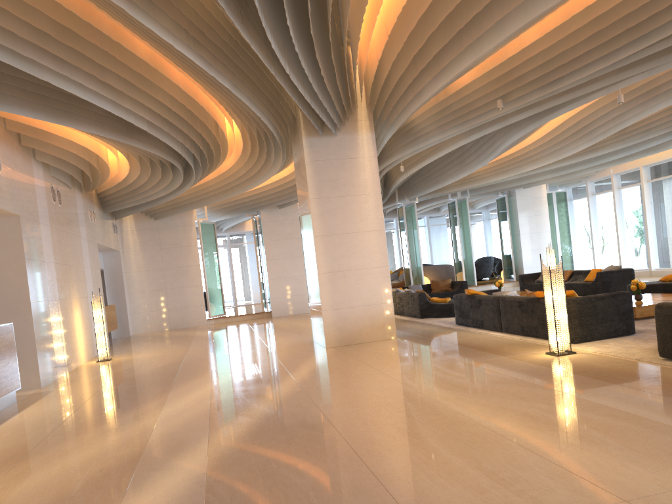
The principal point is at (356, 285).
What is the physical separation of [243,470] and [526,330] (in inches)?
218

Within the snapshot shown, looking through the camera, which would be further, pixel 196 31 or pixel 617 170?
pixel 617 170

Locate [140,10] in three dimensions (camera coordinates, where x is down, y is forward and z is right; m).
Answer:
(-2.30, 4.86, -1.81)

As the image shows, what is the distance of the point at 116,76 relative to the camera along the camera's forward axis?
269 inches

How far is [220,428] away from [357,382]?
6.03 ft

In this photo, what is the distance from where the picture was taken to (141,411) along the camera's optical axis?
243 inches

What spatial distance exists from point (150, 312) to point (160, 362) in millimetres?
8717

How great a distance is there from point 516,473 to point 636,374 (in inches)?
106

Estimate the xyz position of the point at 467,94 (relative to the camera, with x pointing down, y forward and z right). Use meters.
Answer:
(-3.05, 9.27, 1.78)

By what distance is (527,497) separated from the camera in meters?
2.96

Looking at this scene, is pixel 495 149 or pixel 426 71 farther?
pixel 495 149

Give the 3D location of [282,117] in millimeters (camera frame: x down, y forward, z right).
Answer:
(-2729, 9464, -1198)

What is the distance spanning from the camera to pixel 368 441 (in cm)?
422

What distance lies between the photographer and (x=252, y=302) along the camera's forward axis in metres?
26.5

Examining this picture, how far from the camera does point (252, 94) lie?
7.61m

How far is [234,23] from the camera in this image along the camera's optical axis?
5.08m

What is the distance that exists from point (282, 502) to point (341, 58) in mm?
7896

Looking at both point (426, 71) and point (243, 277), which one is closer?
point (426, 71)

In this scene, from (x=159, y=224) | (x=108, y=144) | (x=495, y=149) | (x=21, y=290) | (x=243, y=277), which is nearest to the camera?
(x=21, y=290)

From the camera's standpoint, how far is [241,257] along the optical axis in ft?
86.5

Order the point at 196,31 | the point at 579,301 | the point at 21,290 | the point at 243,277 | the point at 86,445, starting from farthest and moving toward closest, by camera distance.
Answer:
the point at 243,277
the point at 21,290
the point at 579,301
the point at 196,31
the point at 86,445

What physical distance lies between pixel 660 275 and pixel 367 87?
42.9 ft

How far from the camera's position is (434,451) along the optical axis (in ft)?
12.6
